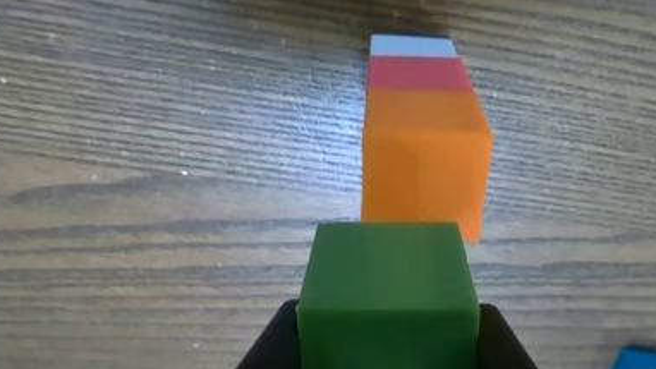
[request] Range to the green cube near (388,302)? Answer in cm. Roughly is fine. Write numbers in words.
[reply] eight centimetres
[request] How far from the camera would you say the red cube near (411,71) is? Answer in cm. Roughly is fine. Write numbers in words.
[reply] fourteen centimetres
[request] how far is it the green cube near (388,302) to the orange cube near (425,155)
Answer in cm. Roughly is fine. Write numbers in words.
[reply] four centimetres
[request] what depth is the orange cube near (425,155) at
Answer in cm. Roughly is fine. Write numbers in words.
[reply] eleven centimetres
